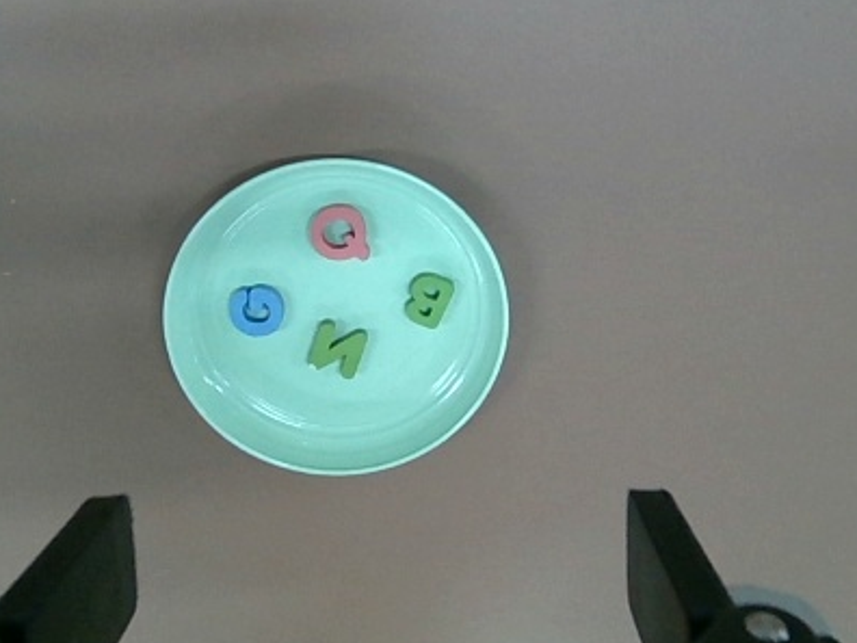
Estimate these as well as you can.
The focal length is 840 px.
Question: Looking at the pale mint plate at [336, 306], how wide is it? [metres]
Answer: Roughly 0.198 metres

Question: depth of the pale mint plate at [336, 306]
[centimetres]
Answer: Roughly 50.6 centimetres

